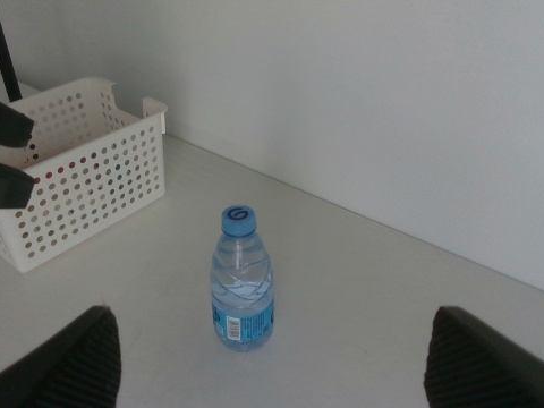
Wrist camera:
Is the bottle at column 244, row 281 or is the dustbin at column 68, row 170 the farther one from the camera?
My answer is the dustbin.

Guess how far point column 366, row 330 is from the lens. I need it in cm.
Roughly 56.8cm from the viewpoint.

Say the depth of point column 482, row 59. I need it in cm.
About 53.9cm from the camera.

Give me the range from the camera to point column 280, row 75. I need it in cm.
Roughly 70.3cm.

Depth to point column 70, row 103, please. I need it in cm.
Maybe 77.5cm.

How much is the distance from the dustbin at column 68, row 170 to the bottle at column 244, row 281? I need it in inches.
Looks like 10.7in.

